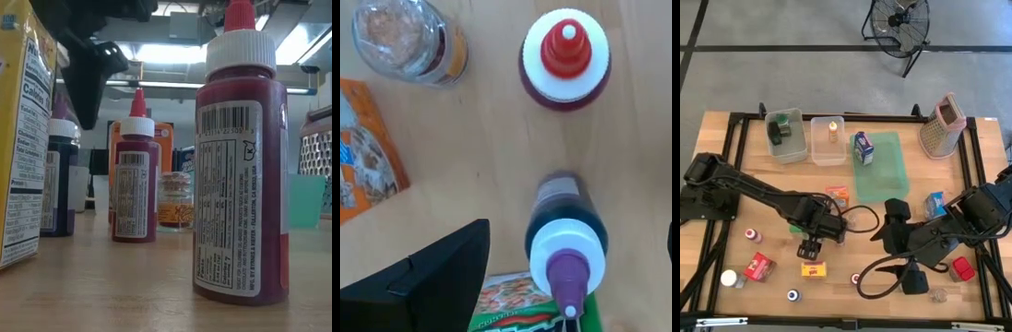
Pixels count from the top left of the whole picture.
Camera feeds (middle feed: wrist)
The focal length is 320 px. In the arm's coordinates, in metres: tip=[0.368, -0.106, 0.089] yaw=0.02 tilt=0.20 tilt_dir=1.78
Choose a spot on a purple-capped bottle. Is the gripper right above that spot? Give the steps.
Purple-capped bottle: pixel (565, 244)
Where the gripper would land: (578, 233)
Error right in the image ≈ -0.004 m
Error up in the image ≈ -0.004 m
Image right, in the arm's axes = (cos(yaw), sin(yaw)) = (cos(0.02), sin(0.02)) = (1.000, 0.020)
Image up, in the arm's axes = (-sin(yaw), cos(yaw)) = (-0.020, 1.000)
Move = error right * image right + error up * image up = -0.004 * (1.000, 0.020) + (-0.004) * (-0.020, 1.000) = (-0.004, -0.004) m
New position = tip + move = (0.368, -0.106) + (-0.004, -0.004) = (0.364, -0.110) m
Distance to move = sqrt((-0.004)^2 + (-0.004)^2) = 0.006 m
Lined up (within 0.02 m)? 0.006 < 0.02, so yes
